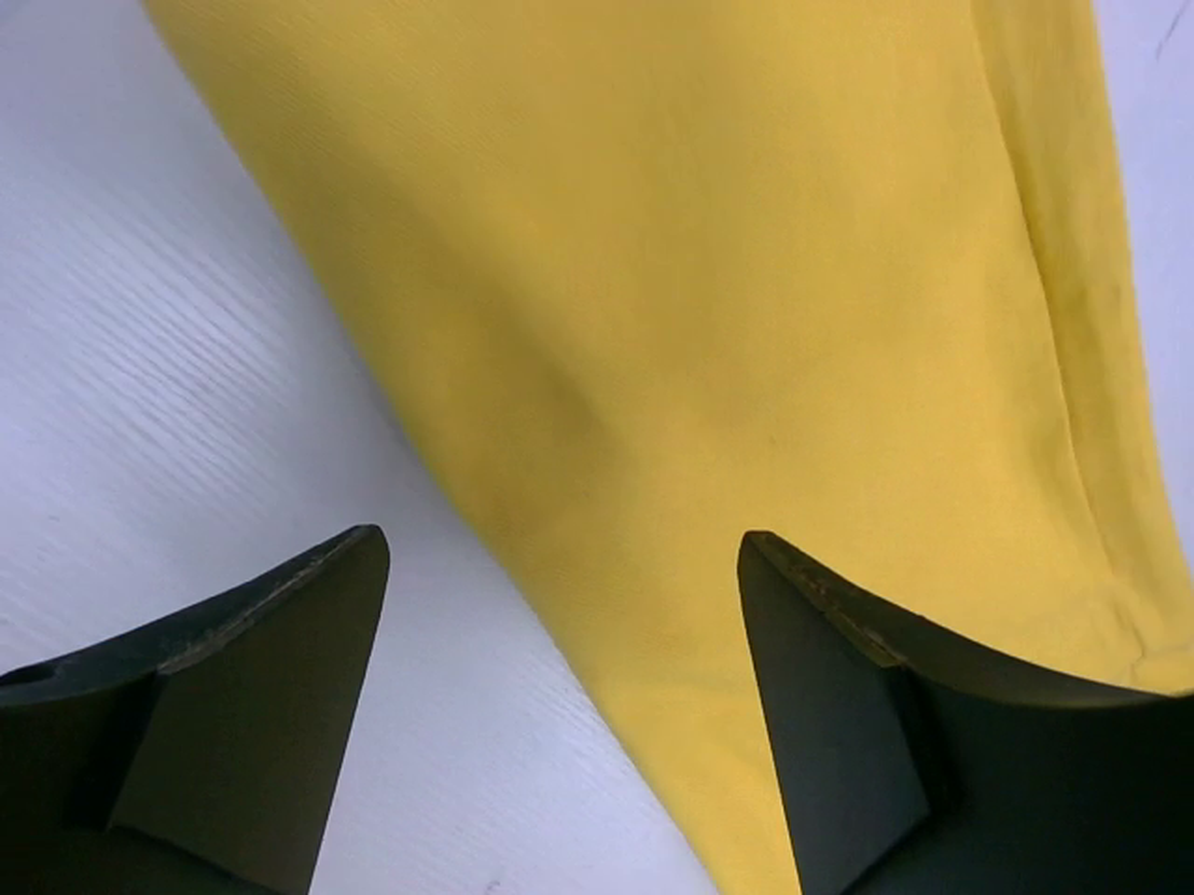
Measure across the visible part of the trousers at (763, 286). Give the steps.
Physical size ≈ 24.3 cm
Edges: (442, 486), (1103, 76)
Size in the image = √((1103 - 442)² + (486 - 76)²) = 778 px
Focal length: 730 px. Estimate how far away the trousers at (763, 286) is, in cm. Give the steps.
Distance from the camera = focal length · physical size / size in the image = 730 · 24.3 / 778 = 22.8 cm
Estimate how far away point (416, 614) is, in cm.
22.6
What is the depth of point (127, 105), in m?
0.16
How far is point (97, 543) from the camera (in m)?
0.19
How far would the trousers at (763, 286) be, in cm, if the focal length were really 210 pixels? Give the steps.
Distance from the camera = focal length · physical size / size in the image = 210 · 24.3 / 778 = 6.6 cm
